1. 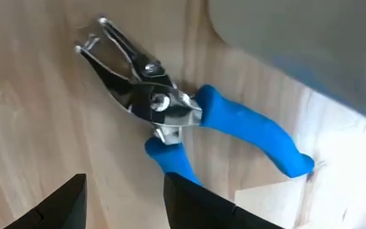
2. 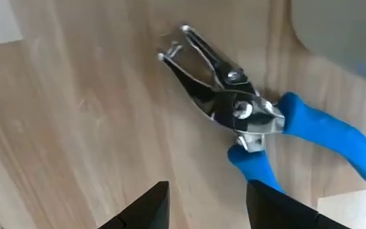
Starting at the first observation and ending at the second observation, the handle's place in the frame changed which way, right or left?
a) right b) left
a
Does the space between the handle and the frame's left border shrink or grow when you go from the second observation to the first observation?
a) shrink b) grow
a
